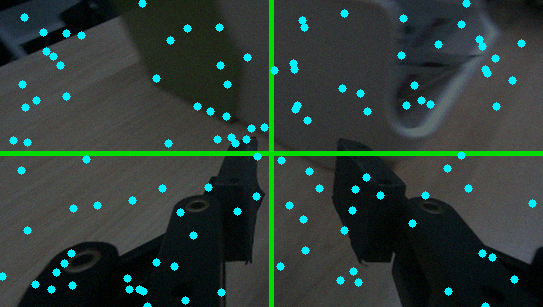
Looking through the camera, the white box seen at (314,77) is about 14 cm away.
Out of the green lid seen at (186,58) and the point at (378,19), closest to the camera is the point at (378,19).
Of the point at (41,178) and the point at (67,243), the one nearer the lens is the point at (67,243).
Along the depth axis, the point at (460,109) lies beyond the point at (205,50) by 3 cm.
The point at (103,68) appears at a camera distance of 33 cm.
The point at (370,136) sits 14 cm from the camera.
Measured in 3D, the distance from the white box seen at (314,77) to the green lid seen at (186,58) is 11 cm.
